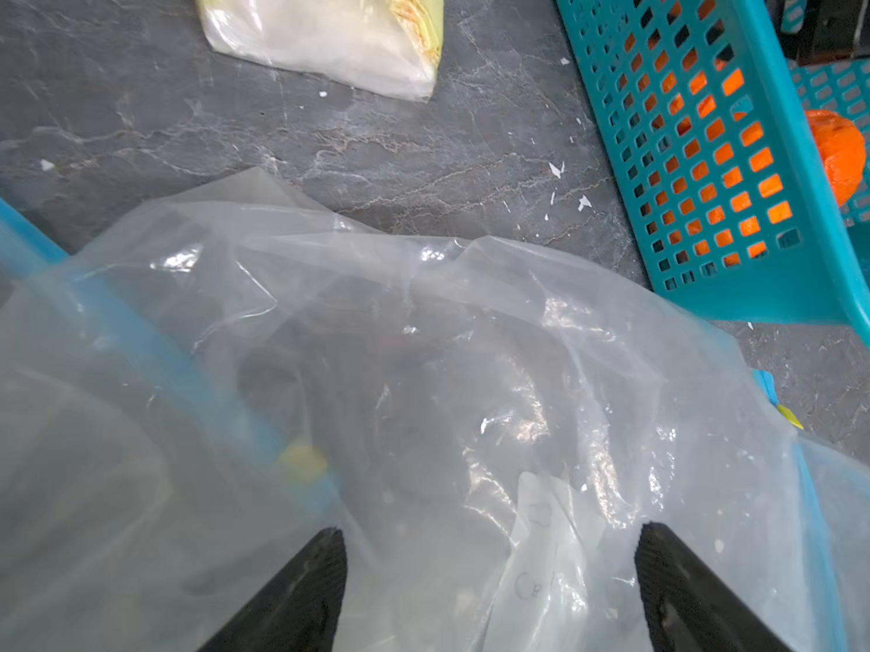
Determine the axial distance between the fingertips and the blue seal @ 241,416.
roughly 46 millimeters

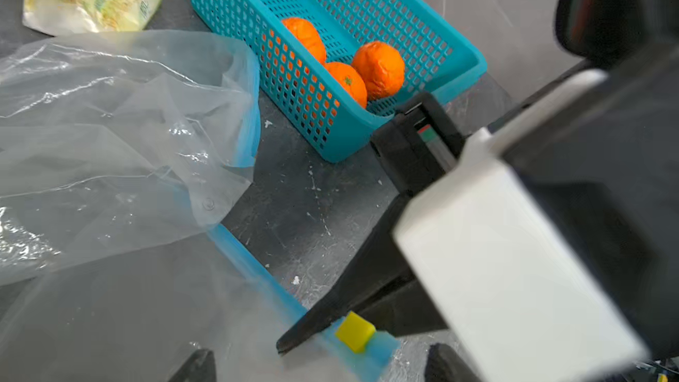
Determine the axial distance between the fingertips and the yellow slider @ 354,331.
roughly 18 millimeters

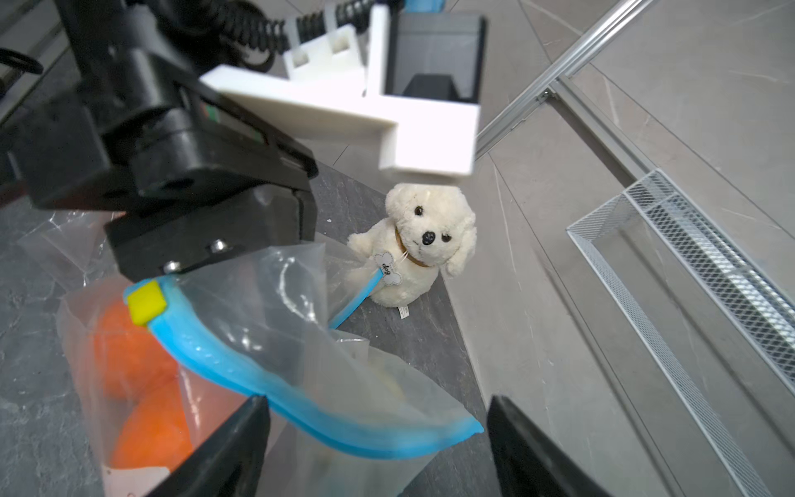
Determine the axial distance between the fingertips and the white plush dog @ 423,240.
roughly 276 millimeters

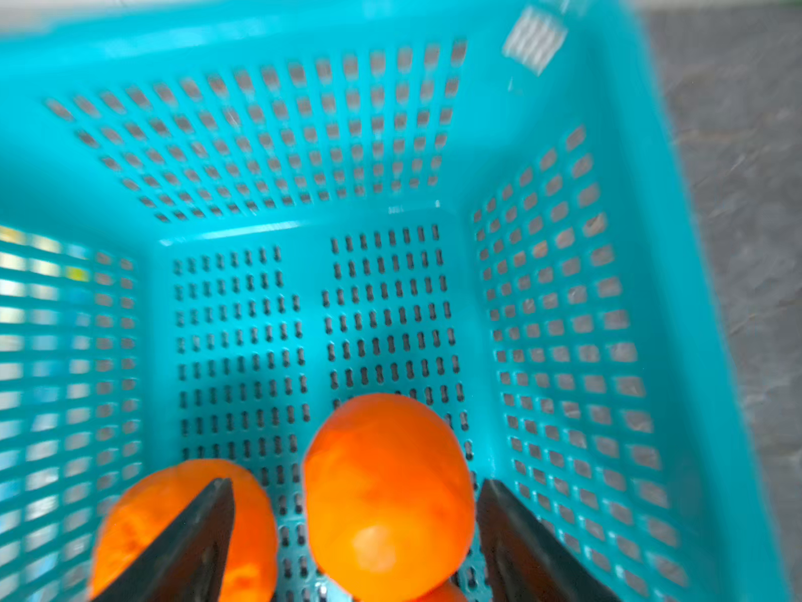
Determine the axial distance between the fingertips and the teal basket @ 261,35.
roughly 78 millimeters

